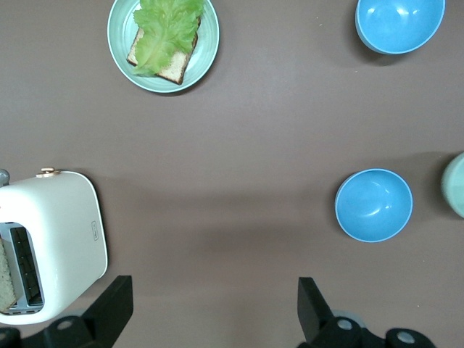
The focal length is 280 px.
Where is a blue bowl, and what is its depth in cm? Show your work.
Position in the image: (374, 199)
Edge pixels: (374, 169), (374, 241)
Size in the image = 241 - 169 = 72 px
Real size ≈ 13.4 cm
Depth = focal length * real size / size in the image = 280 * 13.4 / 72 = 52.1 cm
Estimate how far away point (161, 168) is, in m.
0.55
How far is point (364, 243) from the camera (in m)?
0.56
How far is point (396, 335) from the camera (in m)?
0.10
